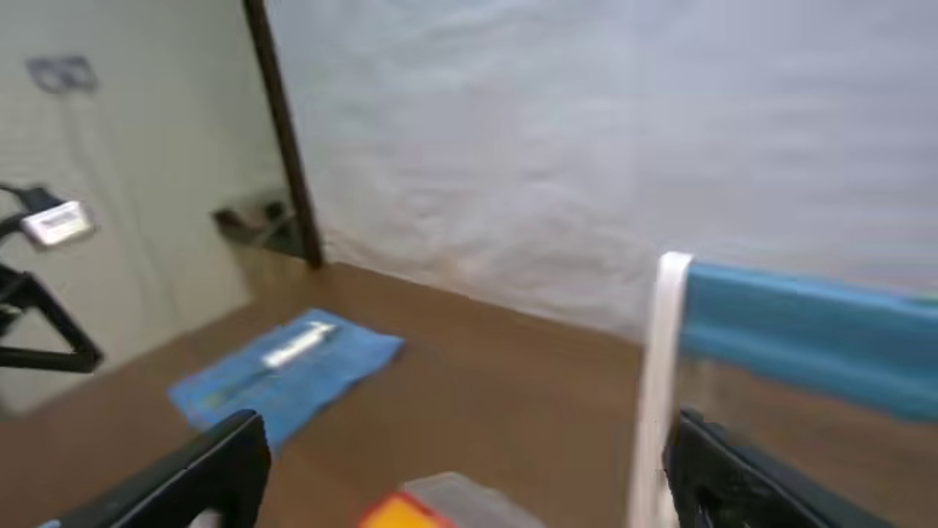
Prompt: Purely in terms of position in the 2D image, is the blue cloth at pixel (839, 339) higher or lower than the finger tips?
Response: In the 2D image, the blue cloth at pixel (839, 339) appears higher than the finger tips.

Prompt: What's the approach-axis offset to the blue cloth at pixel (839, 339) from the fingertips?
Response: Something like 0.171 m.

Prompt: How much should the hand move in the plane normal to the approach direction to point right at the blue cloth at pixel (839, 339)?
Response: Move the gripper 0.229 m right and 0.107 m down.

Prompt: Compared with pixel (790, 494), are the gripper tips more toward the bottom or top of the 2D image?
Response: The gripper tips are nearer the top of the 2D image than pixel (790, 494).

